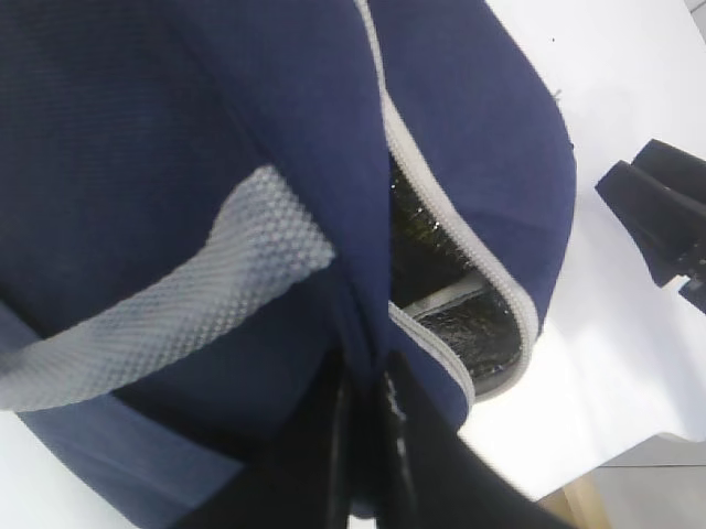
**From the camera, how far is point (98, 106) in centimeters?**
10.1

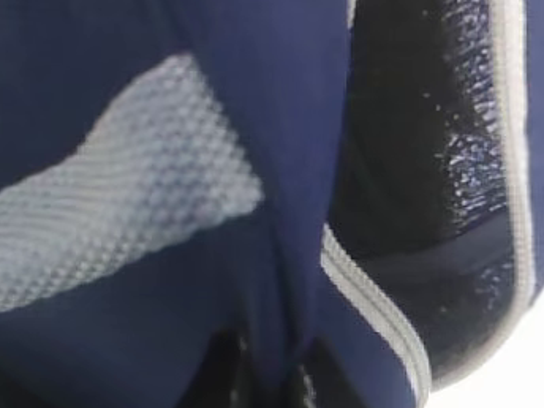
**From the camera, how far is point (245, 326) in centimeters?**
10.1

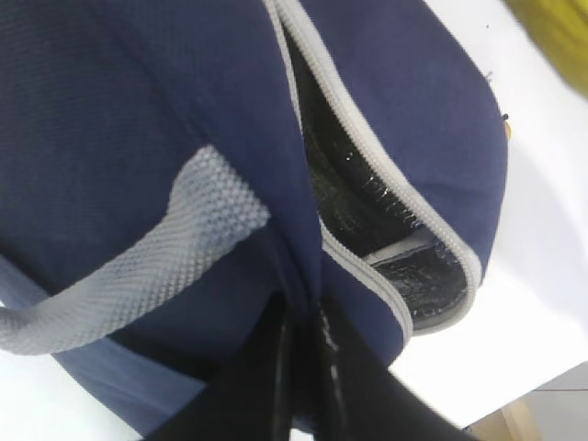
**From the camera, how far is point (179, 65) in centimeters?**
9.1

